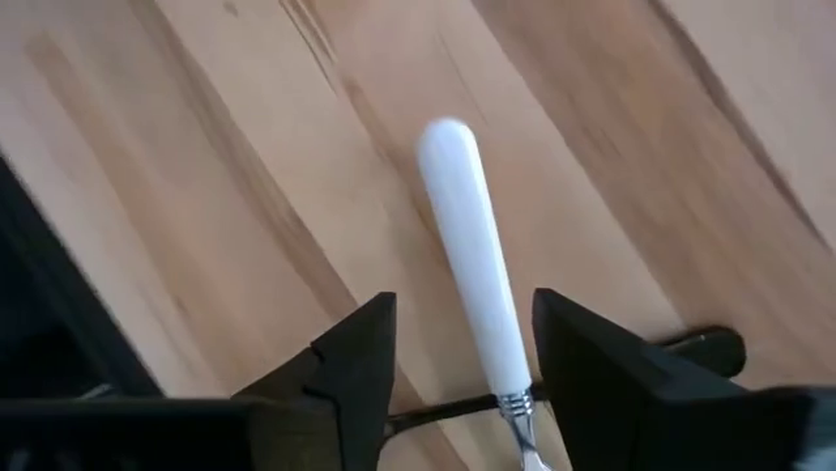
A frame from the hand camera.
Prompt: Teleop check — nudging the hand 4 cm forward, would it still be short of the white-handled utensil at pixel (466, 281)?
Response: no

